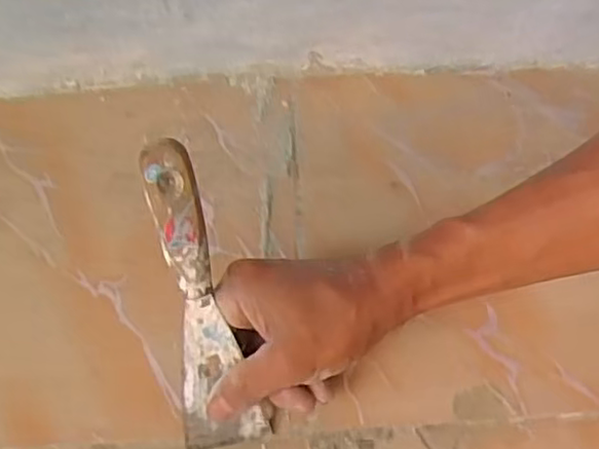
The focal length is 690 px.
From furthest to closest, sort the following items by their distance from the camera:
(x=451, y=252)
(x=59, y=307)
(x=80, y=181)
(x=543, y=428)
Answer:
(x=80, y=181) → (x=59, y=307) → (x=543, y=428) → (x=451, y=252)

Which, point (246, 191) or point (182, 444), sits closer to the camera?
point (182, 444)

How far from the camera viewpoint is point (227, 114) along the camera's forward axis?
53.0cm

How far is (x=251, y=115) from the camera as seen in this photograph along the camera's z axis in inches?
20.85

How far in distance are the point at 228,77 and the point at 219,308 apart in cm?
23.4

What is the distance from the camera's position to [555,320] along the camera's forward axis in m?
0.423

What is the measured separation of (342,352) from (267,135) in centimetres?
21.6

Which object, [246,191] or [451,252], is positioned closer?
[451,252]

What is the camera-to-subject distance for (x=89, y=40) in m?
0.508

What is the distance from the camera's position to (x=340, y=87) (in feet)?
1.784

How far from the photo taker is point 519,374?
413 millimetres

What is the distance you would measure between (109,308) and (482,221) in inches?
9.52

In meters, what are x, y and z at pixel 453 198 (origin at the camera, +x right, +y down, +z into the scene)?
(0.108, -0.018, 0.483)

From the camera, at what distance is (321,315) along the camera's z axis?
13.84 inches

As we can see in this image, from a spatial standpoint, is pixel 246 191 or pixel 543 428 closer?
pixel 543 428

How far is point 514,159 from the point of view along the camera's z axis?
0.496 meters

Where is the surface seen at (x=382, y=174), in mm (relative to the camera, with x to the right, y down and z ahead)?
(60, -36, 498)

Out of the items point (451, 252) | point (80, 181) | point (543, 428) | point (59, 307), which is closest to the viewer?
point (451, 252)

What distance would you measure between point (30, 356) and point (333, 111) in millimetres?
273

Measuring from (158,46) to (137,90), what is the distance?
42 mm

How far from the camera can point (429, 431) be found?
0.397m

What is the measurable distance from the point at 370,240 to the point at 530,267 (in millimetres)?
139

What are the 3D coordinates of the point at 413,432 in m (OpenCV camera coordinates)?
(0.066, 0.120, 0.396)
